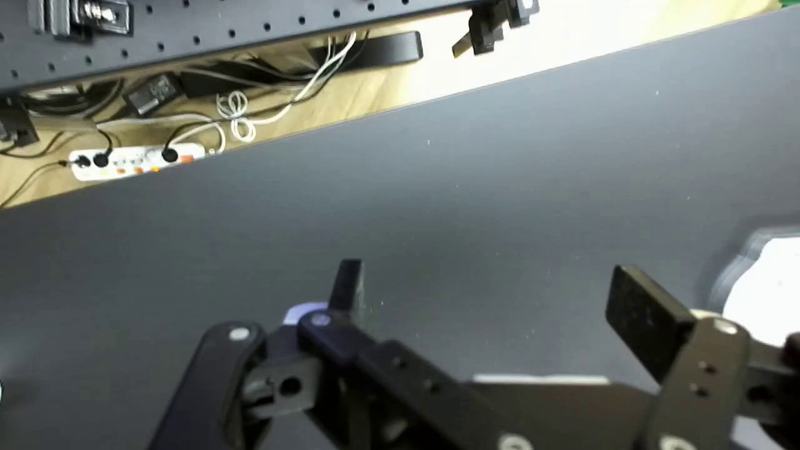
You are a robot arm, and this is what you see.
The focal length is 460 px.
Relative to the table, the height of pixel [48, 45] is 71 mm.
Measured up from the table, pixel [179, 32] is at 65 mm.
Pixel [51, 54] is 71 mm above the table.
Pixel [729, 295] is 15 mm above the table.
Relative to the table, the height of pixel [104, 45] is 68 mm.
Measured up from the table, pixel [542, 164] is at 0 mm.
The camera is 504 mm above the table.
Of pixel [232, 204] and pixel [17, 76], pixel [17, 76] is higher.
